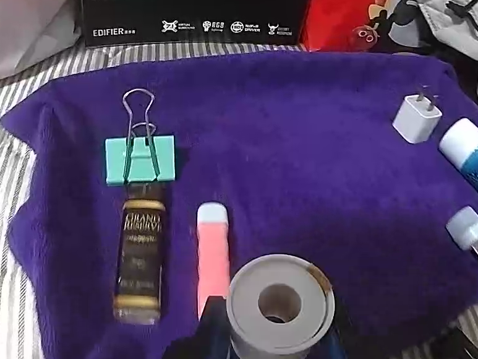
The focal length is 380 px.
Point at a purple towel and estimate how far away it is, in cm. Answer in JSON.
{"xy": [291, 140], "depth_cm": 25.9}
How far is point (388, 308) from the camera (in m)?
0.194
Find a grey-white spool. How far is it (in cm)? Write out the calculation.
Pixel: (284, 288)
Edge pixels: (227, 313), (333, 313)
Span in the image = 333 - 227 = 106 px
Physical span ≈ 2.9 cm
Depth = focal length · physical span / span in the image = 380 · 2.9 / 106 = 10.4 cm
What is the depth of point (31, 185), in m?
0.162
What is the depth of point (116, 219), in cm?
19.6
